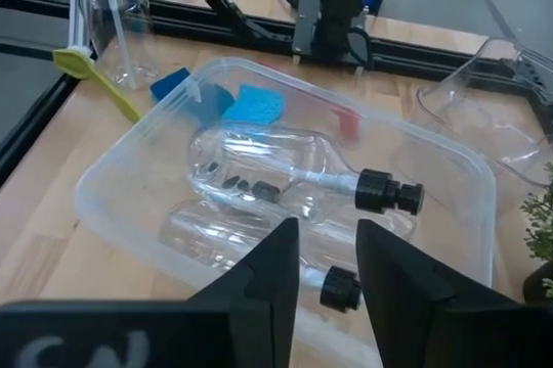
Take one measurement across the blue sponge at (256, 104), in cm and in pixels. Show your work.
Real span: about 6.8 cm
Edges: (235, 102), (284, 108)
Span in the image = sqrt((284 - 235)^2 + (108 - 102)^2) = 49 px
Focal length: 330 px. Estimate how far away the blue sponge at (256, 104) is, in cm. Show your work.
Depth = focal length * real span / span in the image = 330 * 6.8 / 49 = 45.8 cm
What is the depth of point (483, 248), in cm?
21.2
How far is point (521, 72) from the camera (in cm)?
57.2
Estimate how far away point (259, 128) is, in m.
0.284
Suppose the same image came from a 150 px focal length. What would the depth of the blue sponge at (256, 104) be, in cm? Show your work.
Depth = focal length * real span / span in the image = 150 * 6.8 / 49 = 20.8 cm
